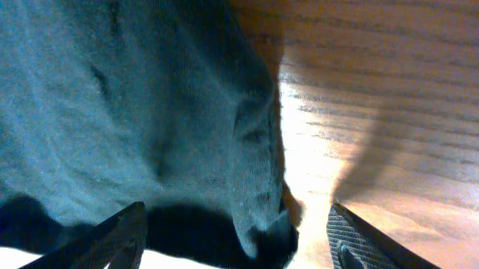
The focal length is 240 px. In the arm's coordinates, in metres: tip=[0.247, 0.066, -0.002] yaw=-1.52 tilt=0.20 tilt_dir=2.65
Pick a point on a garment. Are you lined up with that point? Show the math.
Garment: at (138, 116)
Going straight down, the gripper lands at: (236, 222)
Offset right in the image ≈ -0.035 m
Offset up in the image ≈ 0.040 m
Image right, in the arm's axes = (cos(yaw), sin(yaw)) = (cos(-1.52), sin(-1.52)) = (0.051, -0.999)
Image up, in the arm's axes = (-sin(yaw), cos(yaw)) = (0.999, 0.051)
Move = offset right × image right + offset up × image up = -0.035 × (0.051, -0.999) + 0.040 × (0.999, 0.051) = (0.038, 0.037) m
Target = tip + move = (0.247, 0.066) + (0.038, 0.037) = (0.285, 0.103) m
Distance to move = √(0.038² + 0.037²) = 0.053 m
Lined up (within 0.02 m)? 0.053 ≥ 0.02, so no
